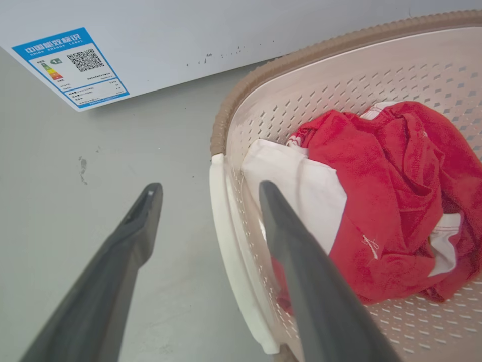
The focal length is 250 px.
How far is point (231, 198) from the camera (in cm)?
15.5
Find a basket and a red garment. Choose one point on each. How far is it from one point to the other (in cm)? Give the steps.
Basket: pixel (453, 61), depth ≈ 22.3 cm
Red garment: pixel (413, 175), depth ≈ 24.1 cm
Gap in the image plane ≈ 11.3 cm
Depth gap = 24.1 - 22.3 = 1.8 cm
Straight-line distance = √(gap in the image plane² + depth gap²) = √(11.3² + 1.8²) = 11.4 cm
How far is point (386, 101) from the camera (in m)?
0.274
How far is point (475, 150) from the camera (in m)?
0.261
